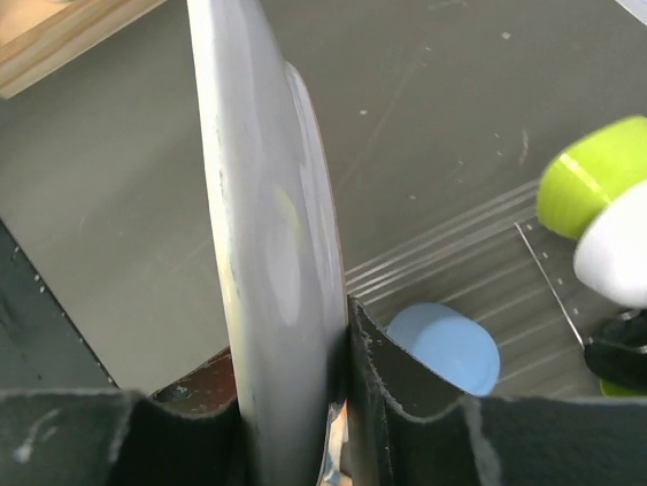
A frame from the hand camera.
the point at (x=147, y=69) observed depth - 0.551 m
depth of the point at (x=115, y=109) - 0.546 m
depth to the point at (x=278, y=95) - 0.096 m
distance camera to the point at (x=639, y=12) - 0.499 m
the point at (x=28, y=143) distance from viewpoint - 0.550 m
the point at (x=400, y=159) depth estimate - 0.497 m
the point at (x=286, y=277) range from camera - 0.089 m
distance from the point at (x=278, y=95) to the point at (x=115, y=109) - 0.527 m
